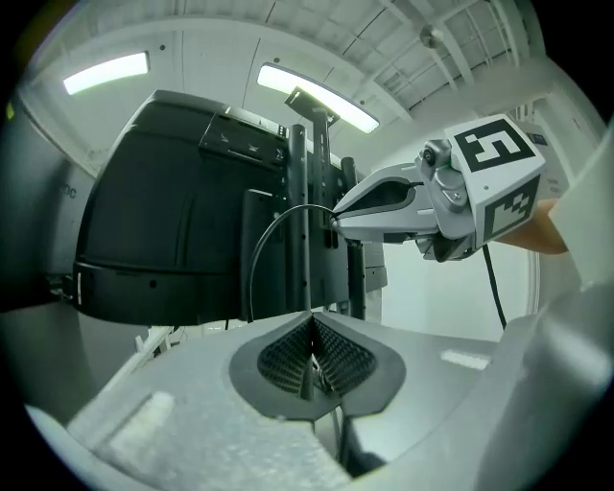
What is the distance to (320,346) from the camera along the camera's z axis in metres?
0.092

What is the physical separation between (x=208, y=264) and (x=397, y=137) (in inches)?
82.83

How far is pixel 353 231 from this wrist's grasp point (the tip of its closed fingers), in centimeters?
8.3

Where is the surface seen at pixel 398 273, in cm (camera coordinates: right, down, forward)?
(94.3, 31.7, 134.7)

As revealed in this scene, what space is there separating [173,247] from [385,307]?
180.5 centimetres

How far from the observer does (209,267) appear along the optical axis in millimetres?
265

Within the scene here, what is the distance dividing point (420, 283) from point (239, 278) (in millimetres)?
1490

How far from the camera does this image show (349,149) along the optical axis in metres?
1.892

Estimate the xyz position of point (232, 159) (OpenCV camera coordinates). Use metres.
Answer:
(-0.166, -0.185, 0.273)

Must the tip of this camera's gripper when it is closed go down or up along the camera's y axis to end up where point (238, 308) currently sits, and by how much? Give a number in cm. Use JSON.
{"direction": "down", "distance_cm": 8.6}

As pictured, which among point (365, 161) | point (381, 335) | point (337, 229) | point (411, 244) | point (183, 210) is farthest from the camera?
point (365, 161)

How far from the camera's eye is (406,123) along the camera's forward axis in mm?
1196

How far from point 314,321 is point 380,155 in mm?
2100

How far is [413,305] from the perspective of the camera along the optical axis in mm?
1159

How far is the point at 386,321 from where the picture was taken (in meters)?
1.388

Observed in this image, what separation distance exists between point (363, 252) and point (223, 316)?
0.392 metres

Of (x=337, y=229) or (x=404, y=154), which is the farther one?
(x=404, y=154)

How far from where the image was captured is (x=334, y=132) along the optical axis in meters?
1.640

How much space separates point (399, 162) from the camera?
134.5 centimetres

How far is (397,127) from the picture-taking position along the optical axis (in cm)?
129.9

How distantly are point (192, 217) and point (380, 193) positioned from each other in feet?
1.151

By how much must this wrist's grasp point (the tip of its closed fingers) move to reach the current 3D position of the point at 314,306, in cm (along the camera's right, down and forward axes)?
(0.9, 11.7, 26.3)

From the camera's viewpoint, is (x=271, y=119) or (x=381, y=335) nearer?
(x=381, y=335)

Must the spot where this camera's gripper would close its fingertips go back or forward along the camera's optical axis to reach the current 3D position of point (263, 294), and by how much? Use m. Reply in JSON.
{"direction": "forward", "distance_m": 0.191}

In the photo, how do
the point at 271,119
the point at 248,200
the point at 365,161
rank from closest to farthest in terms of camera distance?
the point at 248,200 → the point at 271,119 → the point at 365,161

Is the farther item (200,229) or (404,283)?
(404,283)

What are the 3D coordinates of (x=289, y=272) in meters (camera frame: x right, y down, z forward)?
(-0.037, 0.058, 0.281)
